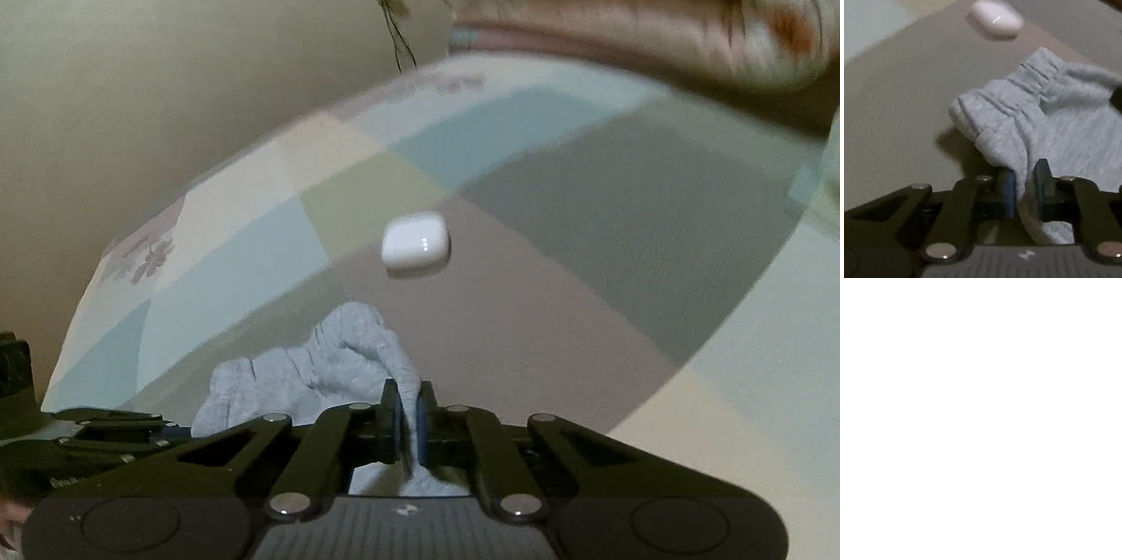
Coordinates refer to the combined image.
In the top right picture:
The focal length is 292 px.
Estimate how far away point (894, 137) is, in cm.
15.1
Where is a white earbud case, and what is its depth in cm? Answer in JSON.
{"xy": [996, 21], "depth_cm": 27.4}
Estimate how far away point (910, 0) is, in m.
0.257
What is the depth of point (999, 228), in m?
0.132
